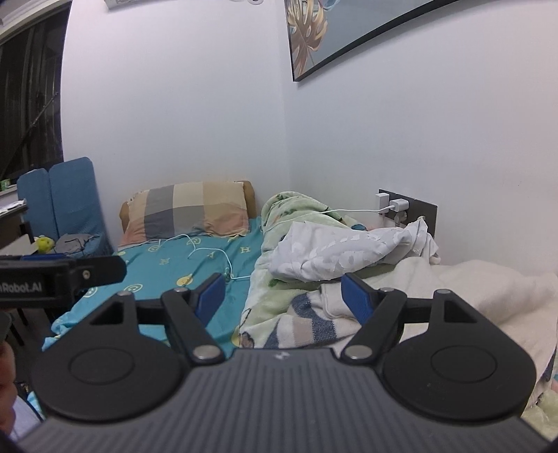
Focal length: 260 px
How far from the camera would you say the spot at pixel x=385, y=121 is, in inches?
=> about 28.9 in
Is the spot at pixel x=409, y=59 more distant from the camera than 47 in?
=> nope
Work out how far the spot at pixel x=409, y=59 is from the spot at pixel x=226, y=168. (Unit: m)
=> about 1.279 m
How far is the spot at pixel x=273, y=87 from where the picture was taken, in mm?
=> about 1578 mm
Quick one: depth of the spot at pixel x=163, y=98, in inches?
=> about 54.8 in
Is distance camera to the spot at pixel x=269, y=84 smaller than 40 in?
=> nope
